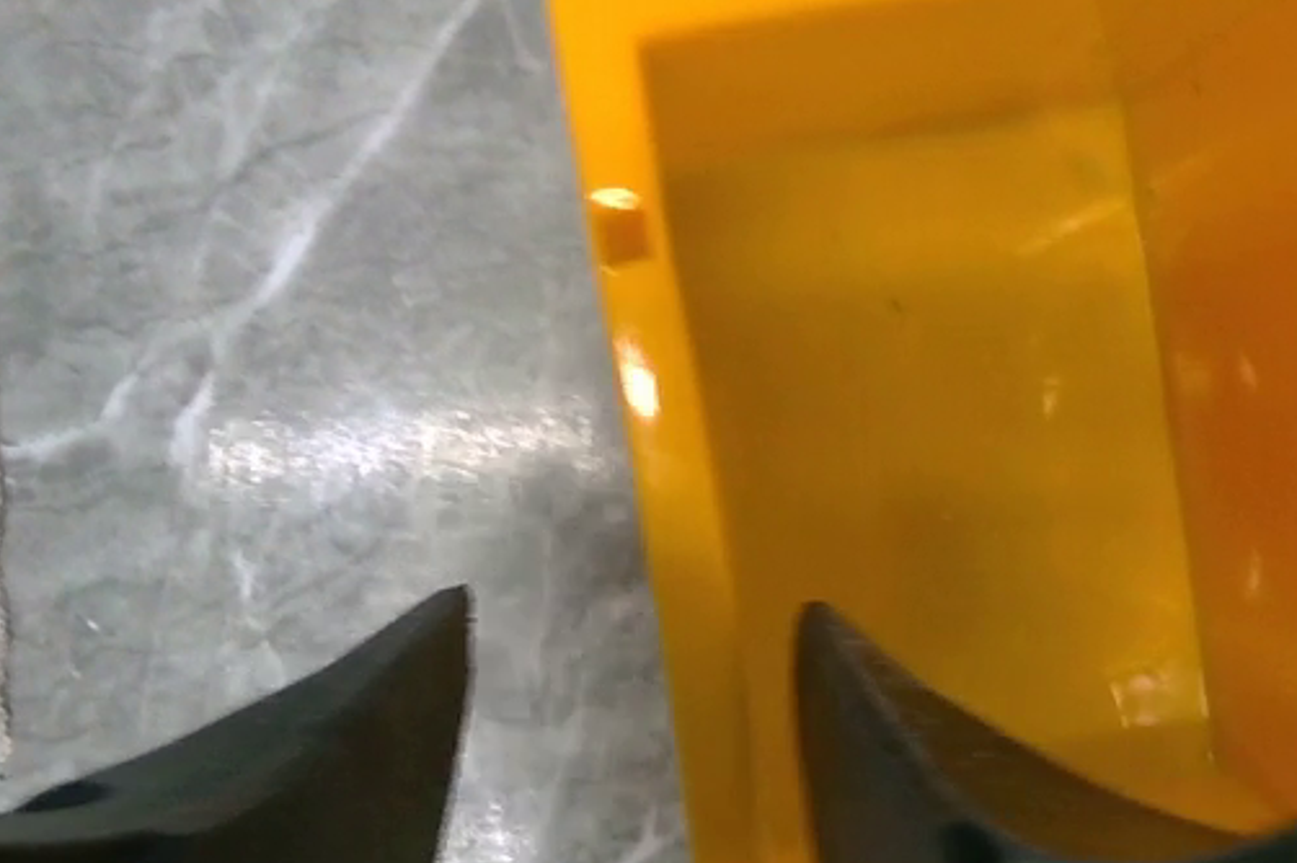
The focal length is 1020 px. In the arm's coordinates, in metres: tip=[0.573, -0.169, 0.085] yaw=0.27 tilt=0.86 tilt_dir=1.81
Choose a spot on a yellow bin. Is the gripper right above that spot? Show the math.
Yellow bin: at (1045, 236)
Spot straight below the gripper: (633, 573)
Offset right in the picture ≈ 0.084 m
Offset up in the picture ≈ 0.071 m
Picture right, in the arm's axes = (cos(yaw), sin(yaw)) = (cos(0.27), sin(0.27)) = (0.964, 0.267)
Picture up, in the arm's axes = (-sin(yaw), cos(yaw)) = (-0.267, 0.964)
Move = offset right · picture right + offset up · picture up = 0.084 · (0.964, 0.267) + 0.071 · (-0.267, 0.964) = (0.062, 0.091) m
Goal = tip + move = (0.573, -0.169) + (0.062, 0.091) = (0.635, -0.078) m
Distance to move = √(0.062² + 0.091²) = 0.110 m
Lined up (within 0.02 m)? 0.110 ≥ 0.02, so no
